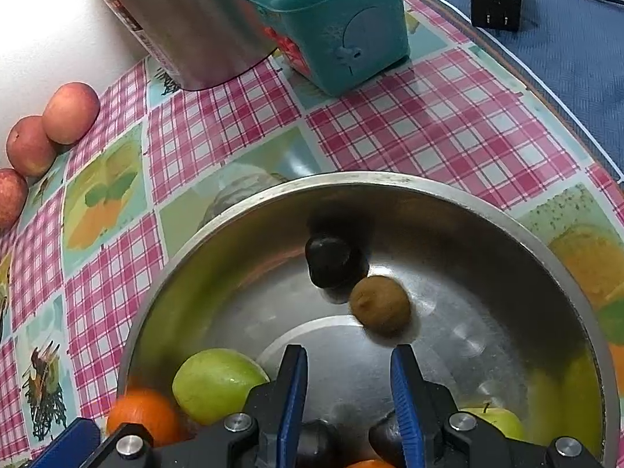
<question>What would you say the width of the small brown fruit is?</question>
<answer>3.1 centimetres</answer>
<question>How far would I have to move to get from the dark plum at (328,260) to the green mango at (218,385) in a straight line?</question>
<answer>7.4 centimetres</answer>
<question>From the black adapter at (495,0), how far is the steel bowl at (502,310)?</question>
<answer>20.8 centimetres</answer>
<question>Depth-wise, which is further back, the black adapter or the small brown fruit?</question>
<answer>the black adapter</answer>
